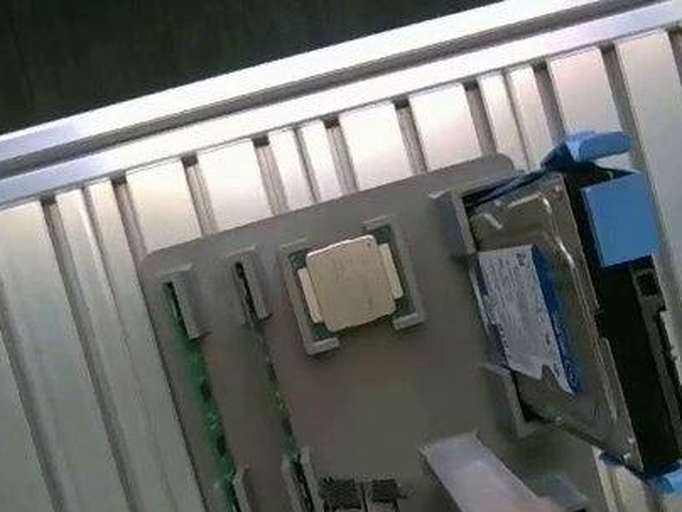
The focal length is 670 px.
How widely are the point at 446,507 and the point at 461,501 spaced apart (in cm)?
9.0

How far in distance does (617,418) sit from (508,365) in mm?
107

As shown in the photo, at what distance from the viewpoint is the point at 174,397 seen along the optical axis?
0.36 meters

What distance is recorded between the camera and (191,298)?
0.34 metres

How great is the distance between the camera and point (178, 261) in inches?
13.96

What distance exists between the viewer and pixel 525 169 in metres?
0.37

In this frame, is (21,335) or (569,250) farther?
(21,335)

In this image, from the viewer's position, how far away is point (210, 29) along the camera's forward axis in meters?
1.23

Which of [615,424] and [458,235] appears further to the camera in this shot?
[458,235]

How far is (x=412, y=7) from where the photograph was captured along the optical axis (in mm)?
1258

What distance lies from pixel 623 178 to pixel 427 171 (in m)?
0.17

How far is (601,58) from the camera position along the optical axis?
0.38m

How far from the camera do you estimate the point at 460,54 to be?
37.6cm

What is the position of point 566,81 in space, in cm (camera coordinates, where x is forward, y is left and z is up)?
(37.5, -12.5, 9.6)

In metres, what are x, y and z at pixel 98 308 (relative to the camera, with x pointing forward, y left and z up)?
(0.358, 0.131, -0.029)

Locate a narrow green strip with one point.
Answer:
(196, 386)

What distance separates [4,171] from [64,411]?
5.31 inches

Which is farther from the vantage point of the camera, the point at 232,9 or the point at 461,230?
the point at 232,9
